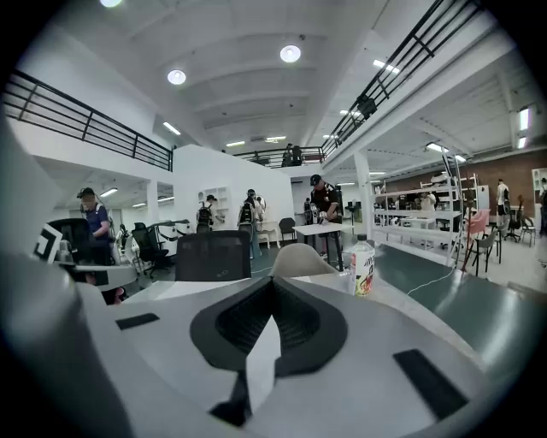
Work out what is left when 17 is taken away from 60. Taking 17 away from 60 leaves 43.
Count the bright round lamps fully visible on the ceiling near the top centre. Two
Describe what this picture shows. A fisheye view from a gripper shows a large white room with people standing around, office chairs, tables, shelves and an upper level with black railings.
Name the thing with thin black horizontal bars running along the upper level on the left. A railing
What's the range from the camera to the spot at pixel (338, 239)? Give it in m. Round it. 1.5
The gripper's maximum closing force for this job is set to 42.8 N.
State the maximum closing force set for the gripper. The maximum closing force is set to 42.8 N.
What is the distance between the camera and the bottle @ (363, 269)? Give it in m. Round it. 0.3
